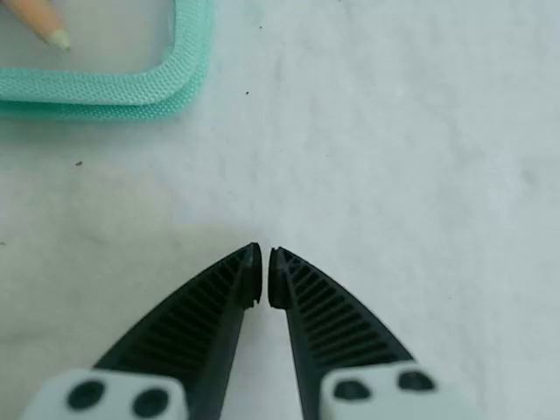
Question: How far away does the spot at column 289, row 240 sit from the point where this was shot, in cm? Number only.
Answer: 15.9

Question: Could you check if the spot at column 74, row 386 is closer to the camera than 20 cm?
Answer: yep

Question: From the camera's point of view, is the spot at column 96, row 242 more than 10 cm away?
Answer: yep

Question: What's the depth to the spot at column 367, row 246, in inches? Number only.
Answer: 6.3

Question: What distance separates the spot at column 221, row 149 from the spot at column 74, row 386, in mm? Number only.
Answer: 103

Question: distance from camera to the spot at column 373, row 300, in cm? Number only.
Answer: 15.9

